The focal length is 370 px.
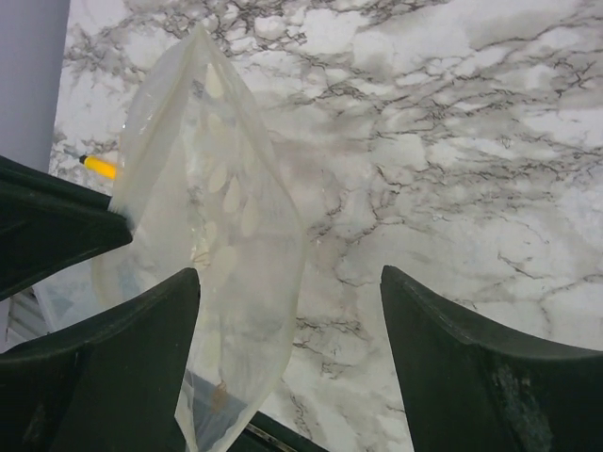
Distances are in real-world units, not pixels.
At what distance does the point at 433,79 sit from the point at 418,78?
0.012m

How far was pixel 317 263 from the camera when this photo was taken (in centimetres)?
32.6

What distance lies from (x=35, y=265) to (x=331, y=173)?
228 mm

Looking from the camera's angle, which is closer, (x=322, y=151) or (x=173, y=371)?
(x=173, y=371)

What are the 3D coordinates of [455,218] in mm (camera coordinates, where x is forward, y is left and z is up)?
(269, -111, 7)

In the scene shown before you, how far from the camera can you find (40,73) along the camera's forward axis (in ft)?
1.879

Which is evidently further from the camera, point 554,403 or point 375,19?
point 375,19

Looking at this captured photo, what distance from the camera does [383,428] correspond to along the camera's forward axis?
292mm

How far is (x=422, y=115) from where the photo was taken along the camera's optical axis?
282 millimetres

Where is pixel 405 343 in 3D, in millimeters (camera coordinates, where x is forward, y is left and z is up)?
(114, -31, -36)

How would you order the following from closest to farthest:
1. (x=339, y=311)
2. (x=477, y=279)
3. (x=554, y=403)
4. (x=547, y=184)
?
1. (x=554, y=403)
2. (x=547, y=184)
3. (x=477, y=279)
4. (x=339, y=311)

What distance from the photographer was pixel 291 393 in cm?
33.6

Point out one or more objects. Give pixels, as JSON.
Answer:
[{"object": "bag", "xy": [221, 226]}]

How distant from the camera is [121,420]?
0.280 ft

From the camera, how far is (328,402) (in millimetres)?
317

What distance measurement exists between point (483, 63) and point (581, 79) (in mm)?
61

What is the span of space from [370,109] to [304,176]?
0.263ft

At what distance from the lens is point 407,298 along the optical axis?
111mm
